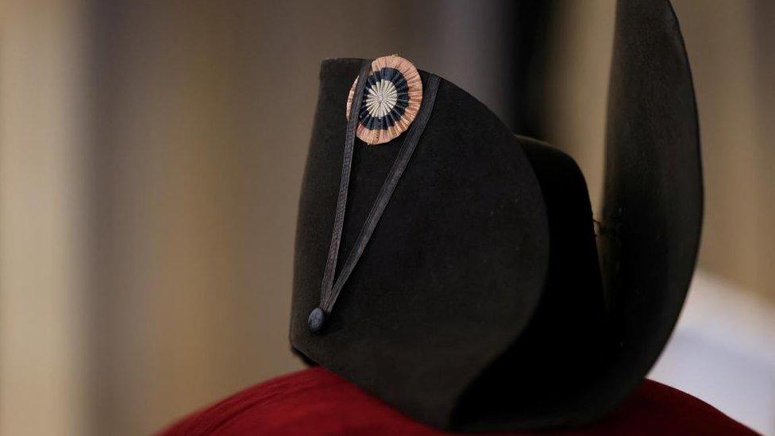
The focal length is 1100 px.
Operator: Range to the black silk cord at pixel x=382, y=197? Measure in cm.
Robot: Roughly 63.3 centimeters from the viewpoint.
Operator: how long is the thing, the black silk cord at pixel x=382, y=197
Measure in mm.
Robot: close to 160 millimeters
